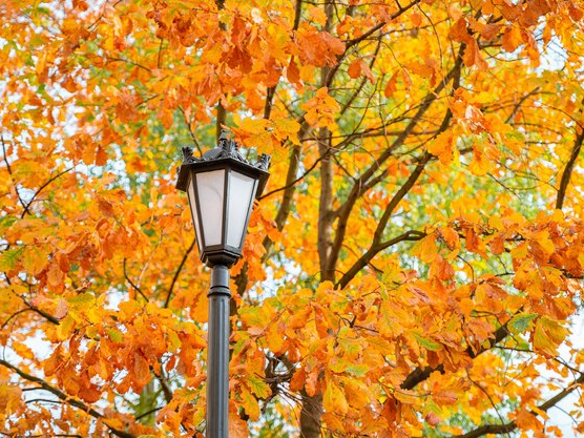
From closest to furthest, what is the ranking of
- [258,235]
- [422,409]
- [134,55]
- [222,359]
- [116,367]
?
[222,359]
[422,409]
[116,367]
[258,235]
[134,55]

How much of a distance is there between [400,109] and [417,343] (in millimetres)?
4479

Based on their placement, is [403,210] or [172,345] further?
[403,210]

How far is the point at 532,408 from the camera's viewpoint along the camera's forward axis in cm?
606

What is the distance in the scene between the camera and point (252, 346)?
4265 millimetres

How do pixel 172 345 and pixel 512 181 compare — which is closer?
pixel 172 345

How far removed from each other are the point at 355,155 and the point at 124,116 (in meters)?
3.12

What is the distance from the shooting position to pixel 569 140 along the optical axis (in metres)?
6.69

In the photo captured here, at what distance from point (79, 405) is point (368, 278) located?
2.56m

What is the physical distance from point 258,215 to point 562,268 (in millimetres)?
2031

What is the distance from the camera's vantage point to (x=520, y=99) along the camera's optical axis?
6.76 metres

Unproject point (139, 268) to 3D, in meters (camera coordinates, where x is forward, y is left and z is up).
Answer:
(10.27, 2.00, -0.65)

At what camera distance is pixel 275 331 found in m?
4.22

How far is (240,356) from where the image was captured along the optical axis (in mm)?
4355

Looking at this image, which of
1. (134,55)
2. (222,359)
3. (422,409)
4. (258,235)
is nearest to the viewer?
(222,359)

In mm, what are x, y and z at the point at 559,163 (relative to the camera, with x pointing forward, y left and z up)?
(7353, -2523, 525)

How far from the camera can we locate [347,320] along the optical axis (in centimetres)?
454

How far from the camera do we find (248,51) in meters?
4.21

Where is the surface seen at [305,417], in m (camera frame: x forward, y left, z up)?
(6.16, -0.10, -1.56)

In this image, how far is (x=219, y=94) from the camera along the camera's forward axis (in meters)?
4.93

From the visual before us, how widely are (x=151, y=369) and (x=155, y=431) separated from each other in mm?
456

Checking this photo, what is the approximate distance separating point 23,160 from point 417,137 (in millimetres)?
3832

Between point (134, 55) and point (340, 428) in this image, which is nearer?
point (340, 428)
